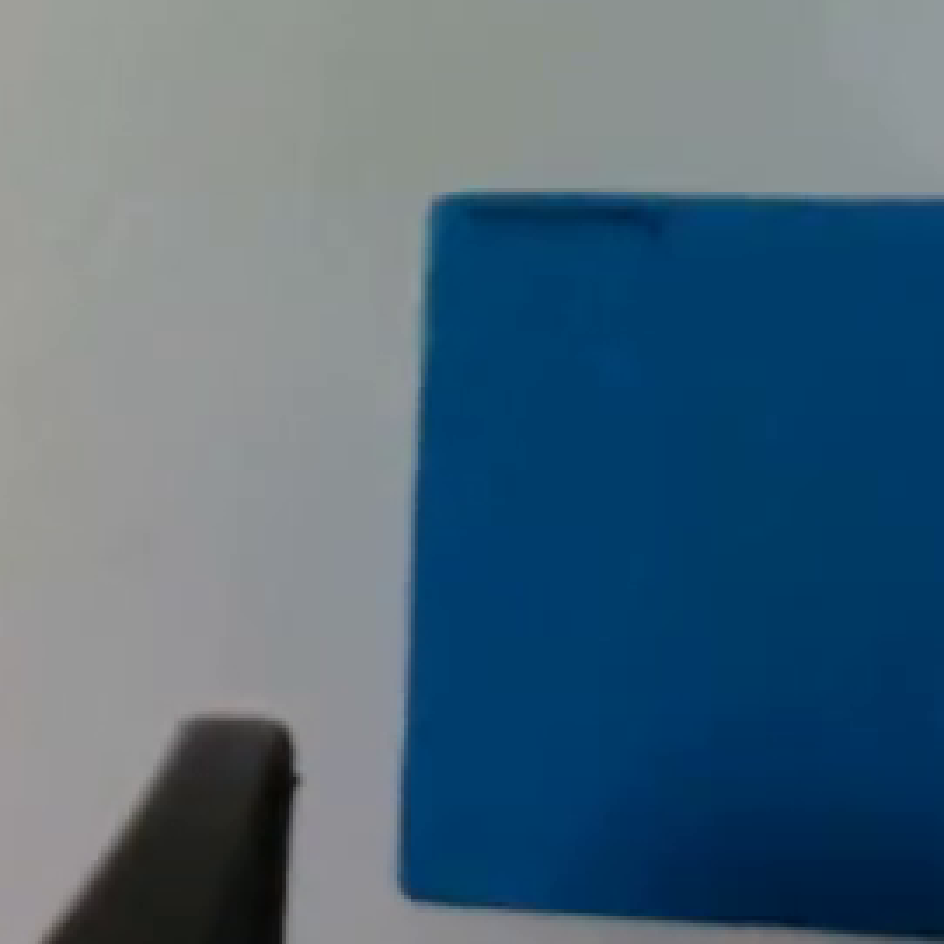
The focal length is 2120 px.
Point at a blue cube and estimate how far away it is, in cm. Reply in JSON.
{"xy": [799, 489], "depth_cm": 15.0}
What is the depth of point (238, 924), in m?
0.09
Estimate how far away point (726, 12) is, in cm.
21.0
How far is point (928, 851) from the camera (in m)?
0.14
